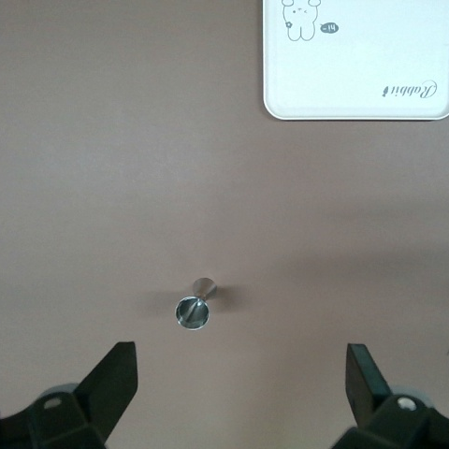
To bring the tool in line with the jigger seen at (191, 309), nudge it left.
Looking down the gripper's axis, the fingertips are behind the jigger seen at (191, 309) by 338 mm.
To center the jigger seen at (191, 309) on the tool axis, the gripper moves 92 mm to the left and 81 mm down.
